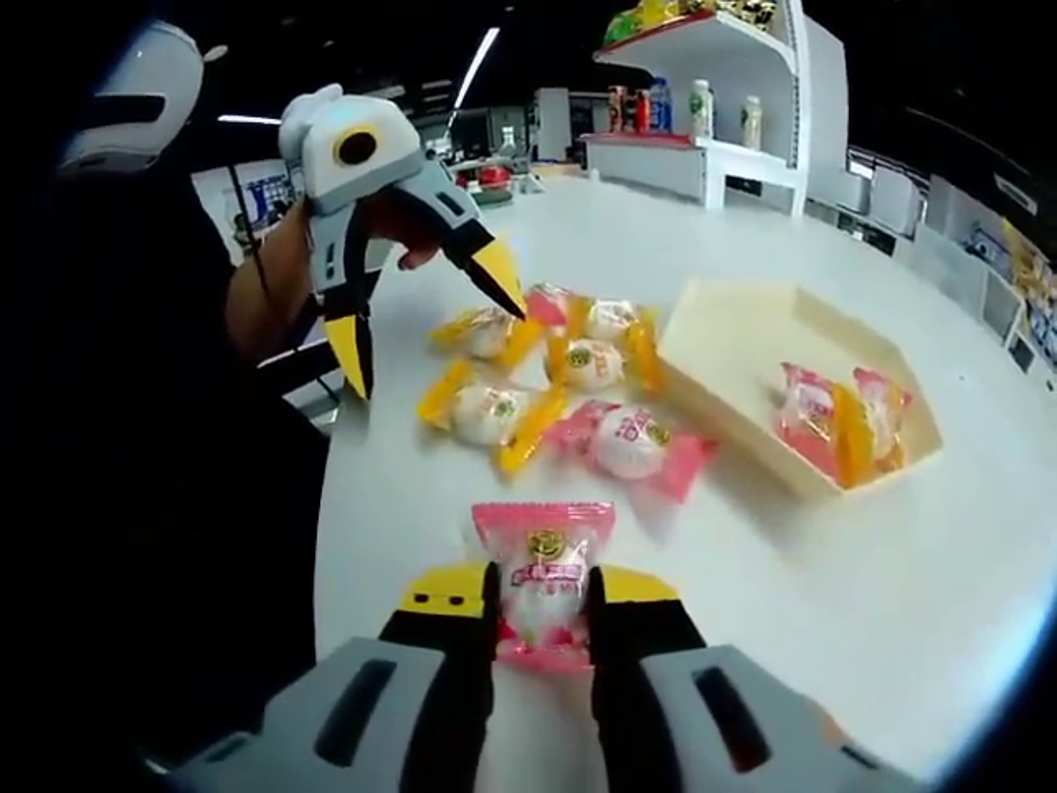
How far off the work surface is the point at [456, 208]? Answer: It's 96 millimetres up.
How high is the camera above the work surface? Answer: It's 132 millimetres up.
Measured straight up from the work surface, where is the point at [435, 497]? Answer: It's 0 millimetres up.
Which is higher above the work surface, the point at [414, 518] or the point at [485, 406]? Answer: It's the point at [485, 406].
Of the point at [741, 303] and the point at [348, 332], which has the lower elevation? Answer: It's the point at [741, 303].
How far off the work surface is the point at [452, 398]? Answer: It's 22 millimetres up.
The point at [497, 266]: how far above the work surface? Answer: Its height is 63 millimetres.
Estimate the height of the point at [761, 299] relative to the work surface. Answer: Its height is 20 millimetres.
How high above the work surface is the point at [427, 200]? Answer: It's 105 millimetres up.
